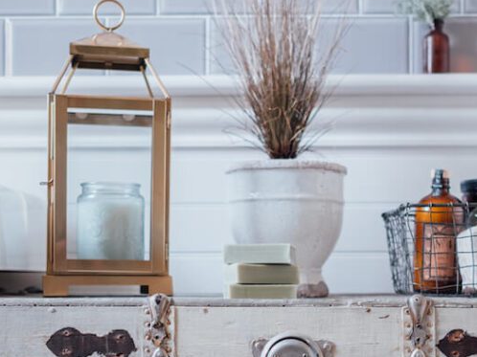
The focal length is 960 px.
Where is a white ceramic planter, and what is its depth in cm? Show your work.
Pixel: (289, 211)
Opposite edges: (248, 163), (327, 294)
Span in pixels = √((327 − 248)² + (294 − 163)²) = 153 px
Physical span ≈ 19.1 cm
Depth = focal length × physical span ÷ span in pixels = 960 × 19.1 ÷ 153 = 119.8 cm
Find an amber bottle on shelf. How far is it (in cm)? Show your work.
Pixel: (438, 238)
Opposite edges: (434, 292), (442, 168)
Span in pixels = √((442 − 434)² + (292 − 168)²) = 124 px
Physical span ≈ 15.1 cm
Depth = focal length × physical span ÷ span in pixels = 960 × 15.1 ÷ 124 = 116.9 cm
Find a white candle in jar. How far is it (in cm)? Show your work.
Pixel: (110, 222)
Opposite edges: (110, 183), (111, 258)
Span in pixels = √((111 − 110)² + (258 − 183)²) = 75 px
Physical span ≈ 9.3 cm
Depth = focal length × physical span ÷ span in pixels = 960 × 9.3 ÷ 75 = 119.0 cm
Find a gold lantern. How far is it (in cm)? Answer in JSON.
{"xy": [107, 174], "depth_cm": 119.0}
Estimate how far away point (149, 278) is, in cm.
115.7
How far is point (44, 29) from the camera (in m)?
1.42
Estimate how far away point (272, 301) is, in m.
1.04
